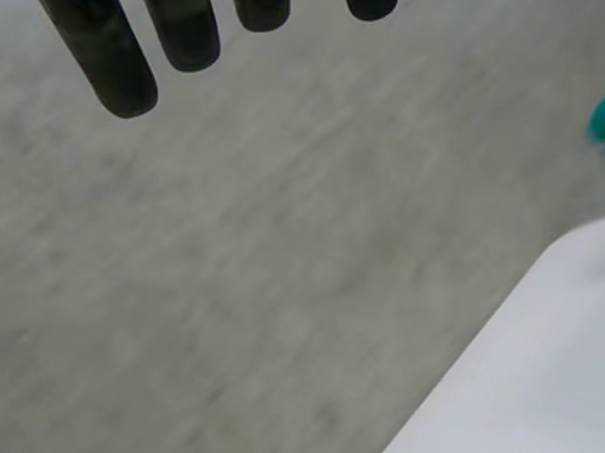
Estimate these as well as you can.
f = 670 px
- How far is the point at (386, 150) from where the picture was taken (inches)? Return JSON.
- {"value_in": 32.0}
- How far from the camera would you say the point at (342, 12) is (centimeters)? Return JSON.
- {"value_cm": 84.4}
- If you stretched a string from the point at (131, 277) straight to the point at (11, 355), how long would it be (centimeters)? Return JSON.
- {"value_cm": 11.8}
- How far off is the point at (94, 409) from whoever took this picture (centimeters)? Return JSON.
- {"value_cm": 58.8}
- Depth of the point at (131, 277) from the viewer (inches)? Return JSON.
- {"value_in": 24.9}
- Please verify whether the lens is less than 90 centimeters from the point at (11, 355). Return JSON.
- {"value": true}
